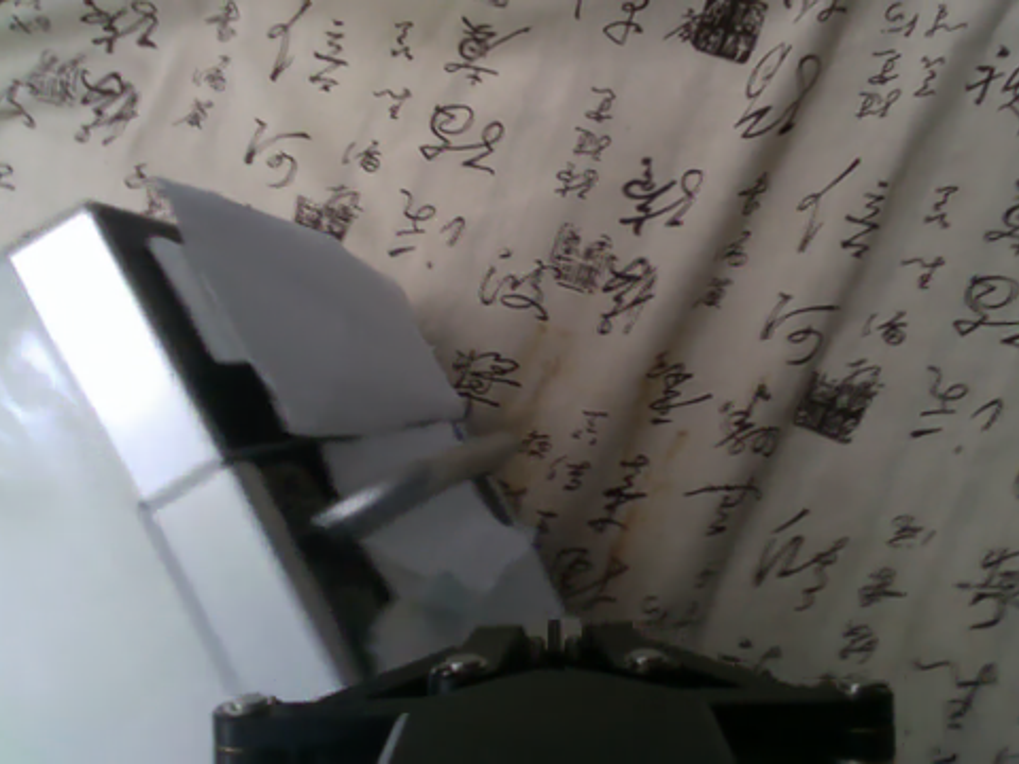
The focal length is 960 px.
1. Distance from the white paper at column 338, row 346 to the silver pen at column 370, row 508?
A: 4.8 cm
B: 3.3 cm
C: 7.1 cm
C: 7.1 cm
